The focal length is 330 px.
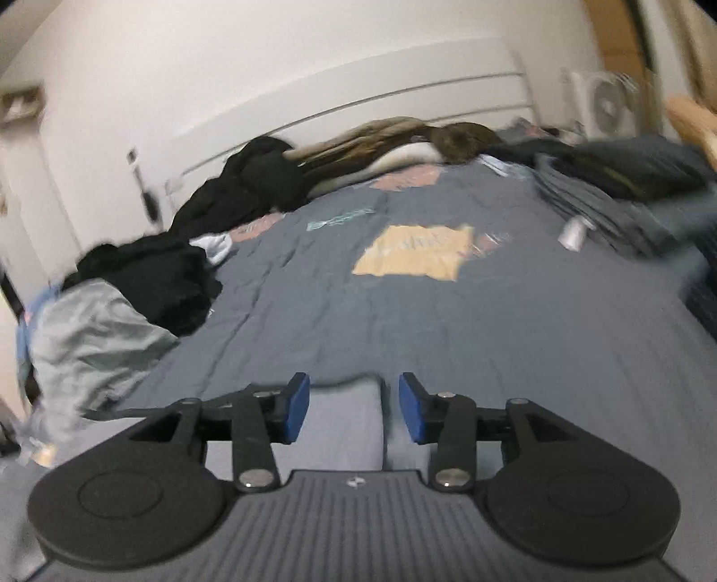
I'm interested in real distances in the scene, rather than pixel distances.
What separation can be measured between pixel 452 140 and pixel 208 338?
3.341 feet

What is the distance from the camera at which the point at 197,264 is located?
0.697 m

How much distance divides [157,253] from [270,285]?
28.8 centimetres

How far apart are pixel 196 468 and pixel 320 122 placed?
1.513 metres

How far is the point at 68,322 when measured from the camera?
42.4 centimetres

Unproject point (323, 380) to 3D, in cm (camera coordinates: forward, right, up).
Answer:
(35.4, -3.4, -8.6)

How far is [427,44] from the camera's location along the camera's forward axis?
1135mm

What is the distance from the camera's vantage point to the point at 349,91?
125.4cm

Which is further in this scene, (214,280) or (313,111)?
(313,111)

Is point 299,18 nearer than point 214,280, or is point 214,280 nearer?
point 214,280

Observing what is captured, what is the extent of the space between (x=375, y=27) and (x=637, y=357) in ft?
5.160

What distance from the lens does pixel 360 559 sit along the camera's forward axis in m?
0.038

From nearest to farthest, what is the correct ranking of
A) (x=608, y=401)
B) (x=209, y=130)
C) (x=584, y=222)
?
(x=608, y=401) → (x=584, y=222) → (x=209, y=130)

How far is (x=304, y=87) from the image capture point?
124.9cm

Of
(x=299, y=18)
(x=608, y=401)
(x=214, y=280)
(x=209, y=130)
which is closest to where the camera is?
(x=608, y=401)

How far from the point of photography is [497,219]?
566mm

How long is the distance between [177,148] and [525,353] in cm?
174.9

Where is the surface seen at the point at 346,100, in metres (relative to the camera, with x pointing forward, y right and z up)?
(1.272, -0.034, 0.879)

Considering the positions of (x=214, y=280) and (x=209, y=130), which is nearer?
(x=214, y=280)

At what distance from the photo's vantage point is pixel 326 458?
24.3cm

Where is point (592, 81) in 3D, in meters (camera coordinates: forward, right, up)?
(0.908, 1.016, 0.937)

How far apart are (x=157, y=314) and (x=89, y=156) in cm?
182.8

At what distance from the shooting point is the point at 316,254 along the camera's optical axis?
0.677 m
